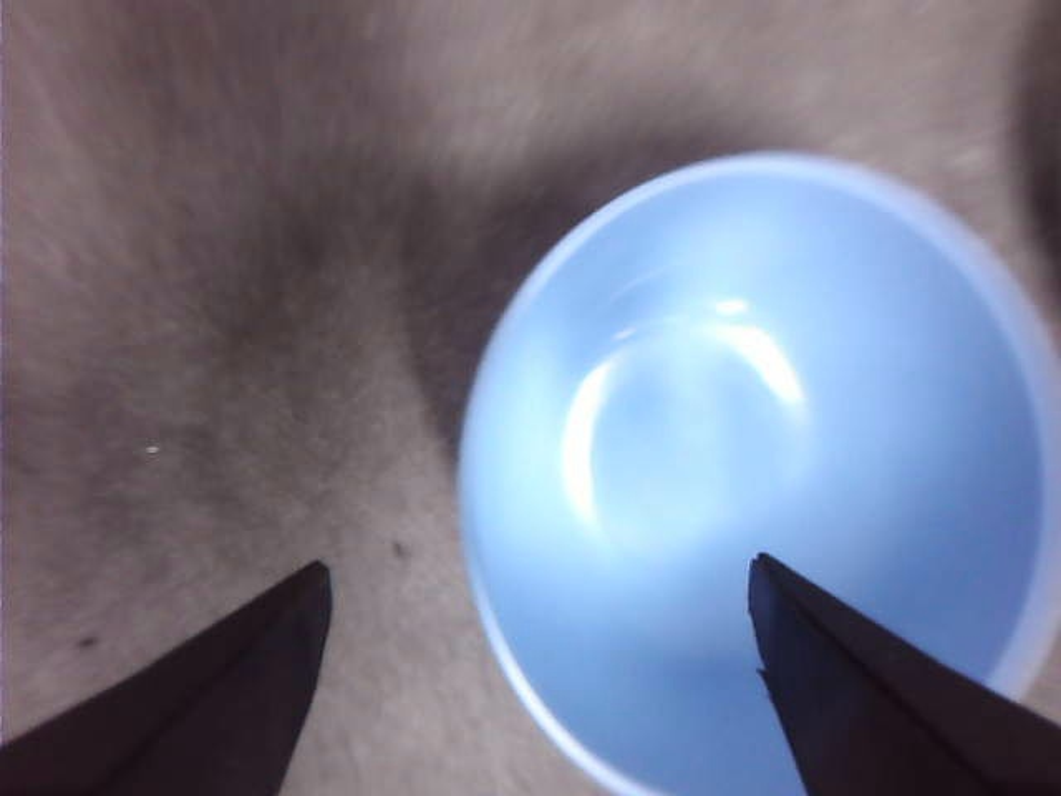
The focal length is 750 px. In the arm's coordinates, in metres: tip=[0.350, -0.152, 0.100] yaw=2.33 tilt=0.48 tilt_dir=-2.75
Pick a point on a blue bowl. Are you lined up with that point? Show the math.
Blue bowl: at (768, 355)
Going straight down, the gripper lands at: (515, 554)
Gap right in the image ≈ 0.070 m
Gap up in the image ≈ 0.048 m
Image right, in the arm's axes = (cos(yaw), sin(yaw)) = (cos(2.33), sin(2.33)) = (-0.688, 0.725)
Image up, in the arm's axes = (-sin(yaw), cos(yaw)) = (-0.725, -0.688)
Move = gap right * image right + gap up * image up = 0.070 * (-0.688, 0.725) + 0.048 * (-0.725, -0.688) = (-0.083, 0.018) m
New position = tip + move = (0.350, -0.152) + (-0.083, 0.018) = (0.267, -0.134) m
Distance to move = sqrt((-0.083)^2 + 0.018^2) = 0.085 m
Lined up (within 0.02 m)? 0.085 >= 0.02, so no
